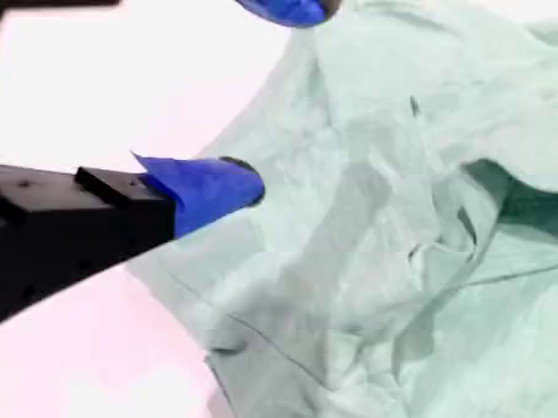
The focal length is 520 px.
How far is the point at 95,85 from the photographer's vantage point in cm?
27.2

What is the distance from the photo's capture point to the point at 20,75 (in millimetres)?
332

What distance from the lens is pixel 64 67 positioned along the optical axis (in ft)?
0.98

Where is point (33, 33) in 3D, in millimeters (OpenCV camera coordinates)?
(-152, -121, 340)

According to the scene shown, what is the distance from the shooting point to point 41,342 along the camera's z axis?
229mm

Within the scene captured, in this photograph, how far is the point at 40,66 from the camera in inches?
12.59

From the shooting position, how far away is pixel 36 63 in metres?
0.32

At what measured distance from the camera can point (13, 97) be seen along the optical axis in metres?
0.33

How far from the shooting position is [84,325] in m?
0.22

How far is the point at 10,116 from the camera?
321 mm
